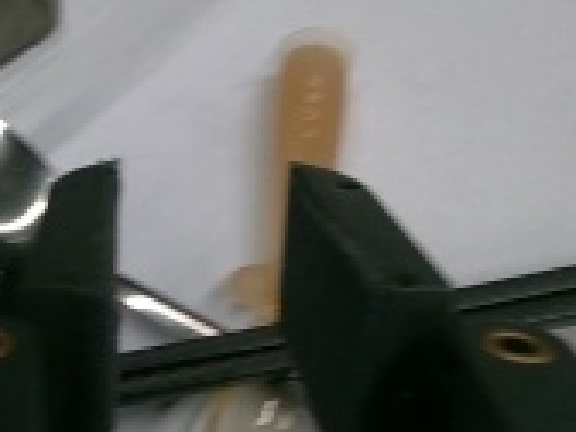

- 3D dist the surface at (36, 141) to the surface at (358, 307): 5.1 inches
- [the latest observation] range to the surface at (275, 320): 6.5 inches
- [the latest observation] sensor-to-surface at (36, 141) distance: 7.2 inches
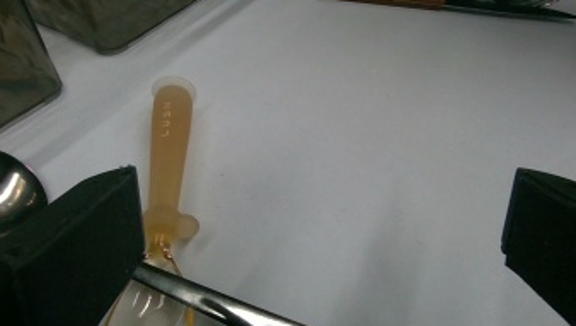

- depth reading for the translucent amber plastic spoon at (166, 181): 5.9 inches
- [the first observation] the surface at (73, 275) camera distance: 3.0 inches
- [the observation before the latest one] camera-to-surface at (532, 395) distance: 2.8 inches
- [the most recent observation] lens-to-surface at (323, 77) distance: 8.5 inches
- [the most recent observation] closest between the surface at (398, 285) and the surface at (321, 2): The surface at (398, 285)
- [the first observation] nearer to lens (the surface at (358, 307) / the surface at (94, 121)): The surface at (358, 307)
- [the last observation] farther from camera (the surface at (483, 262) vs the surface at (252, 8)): The surface at (252, 8)
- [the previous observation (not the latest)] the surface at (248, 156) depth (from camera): 7.7 inches
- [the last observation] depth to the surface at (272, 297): 5.2 inches
